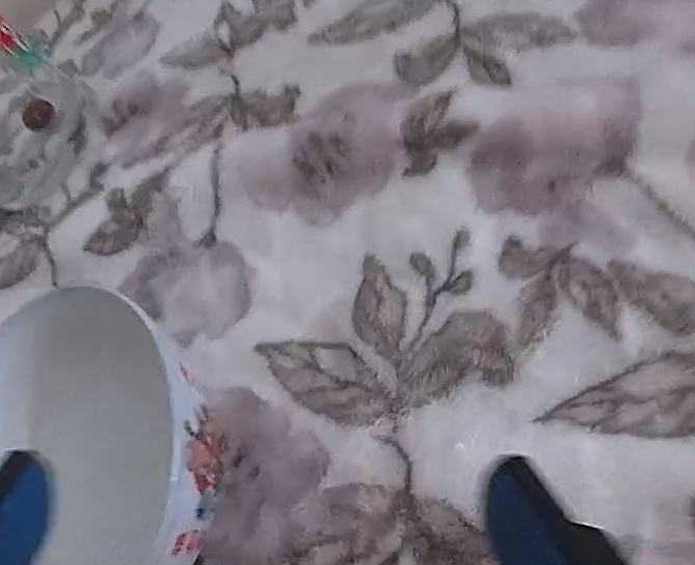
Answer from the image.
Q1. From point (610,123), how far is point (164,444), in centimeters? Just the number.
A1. 17.0

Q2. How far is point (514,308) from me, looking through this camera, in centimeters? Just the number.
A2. 17.8

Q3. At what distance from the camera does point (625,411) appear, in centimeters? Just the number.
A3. 15.4

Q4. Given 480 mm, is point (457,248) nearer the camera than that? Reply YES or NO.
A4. YES

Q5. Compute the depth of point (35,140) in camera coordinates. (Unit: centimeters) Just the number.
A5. 28.7

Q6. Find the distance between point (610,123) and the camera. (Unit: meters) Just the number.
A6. 0.186

